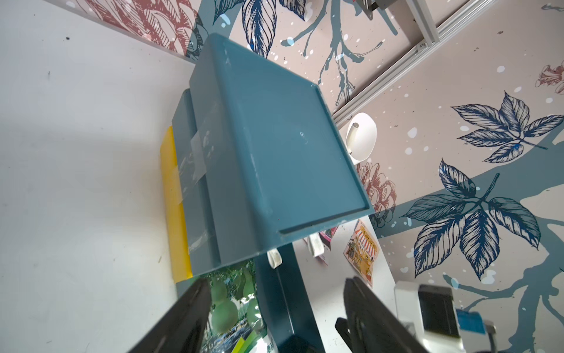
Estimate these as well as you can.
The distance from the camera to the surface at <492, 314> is 21.5 inches.
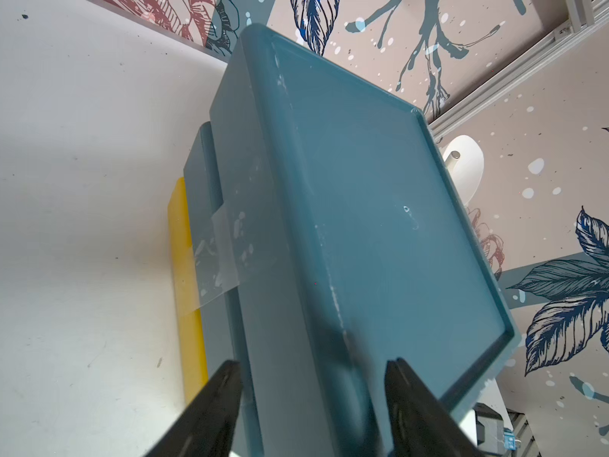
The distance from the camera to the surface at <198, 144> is 7.7 inches.
